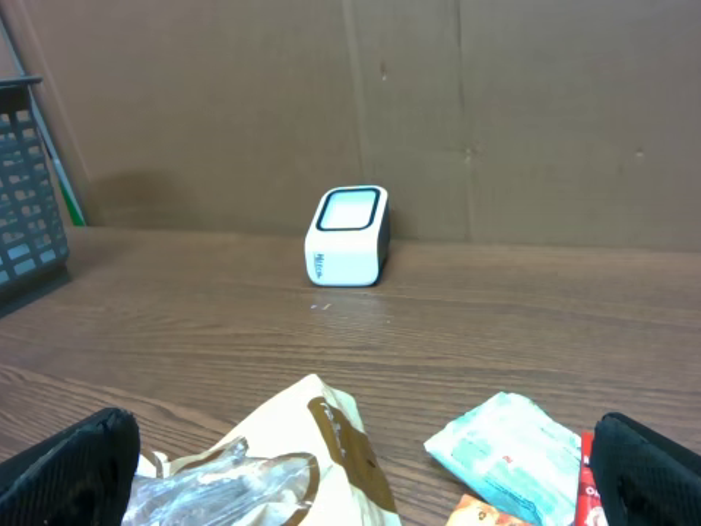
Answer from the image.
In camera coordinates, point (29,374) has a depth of 49.4 centimeters.
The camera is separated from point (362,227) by 55.9 centimeters.
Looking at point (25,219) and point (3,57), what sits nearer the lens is point (25,219).
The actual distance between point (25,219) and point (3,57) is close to 54.0 centimeters.
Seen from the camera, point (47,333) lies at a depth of 57.1 centimeters.
